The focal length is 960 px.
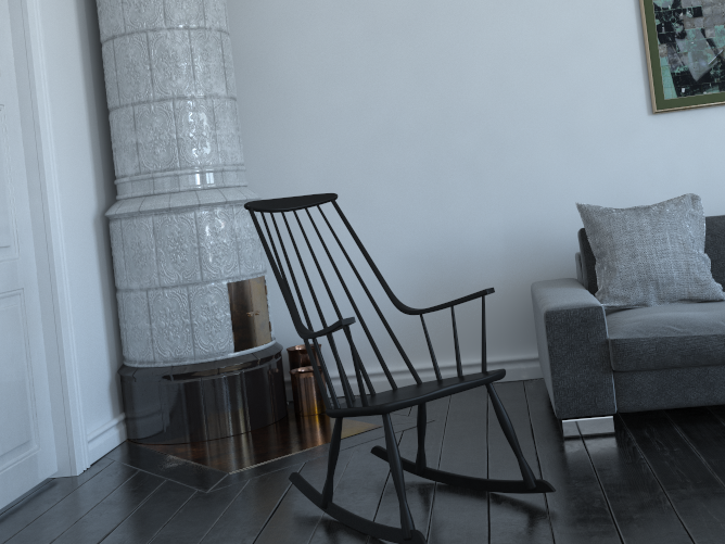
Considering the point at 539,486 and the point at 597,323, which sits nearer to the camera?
the point at 539,486

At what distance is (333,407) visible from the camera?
3.01 meters

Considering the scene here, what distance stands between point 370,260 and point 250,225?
3.89 feet

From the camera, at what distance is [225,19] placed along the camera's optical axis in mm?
4422

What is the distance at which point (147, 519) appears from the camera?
10.7 feet

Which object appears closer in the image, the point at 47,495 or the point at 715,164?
the point at 47,495

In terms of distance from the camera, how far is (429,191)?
4718mm

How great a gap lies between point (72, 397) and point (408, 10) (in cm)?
239

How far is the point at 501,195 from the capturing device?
4.68 meters

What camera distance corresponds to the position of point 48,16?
4033 millimetres

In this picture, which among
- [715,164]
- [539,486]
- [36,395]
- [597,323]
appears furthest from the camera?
[715,164]

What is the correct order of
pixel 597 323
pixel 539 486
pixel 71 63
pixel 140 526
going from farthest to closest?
pixel 71 63
pixel 597 323
pixel 140 526
pixel 539 486

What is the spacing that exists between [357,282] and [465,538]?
7.21 ft

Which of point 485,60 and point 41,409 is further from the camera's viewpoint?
point 485,60

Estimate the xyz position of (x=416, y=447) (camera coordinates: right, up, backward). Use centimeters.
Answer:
(21, -67, -373)

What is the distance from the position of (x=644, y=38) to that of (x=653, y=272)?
50.4 inches

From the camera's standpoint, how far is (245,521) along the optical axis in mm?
3106

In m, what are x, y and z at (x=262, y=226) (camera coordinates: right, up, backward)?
(-0.48, 0.22, -4.56)

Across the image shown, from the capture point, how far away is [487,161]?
184 inches

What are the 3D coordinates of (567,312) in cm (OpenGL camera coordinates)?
(75, -15, -354)

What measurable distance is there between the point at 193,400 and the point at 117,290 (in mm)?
642

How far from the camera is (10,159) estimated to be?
147 inches

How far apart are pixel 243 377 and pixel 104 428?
2.06ft
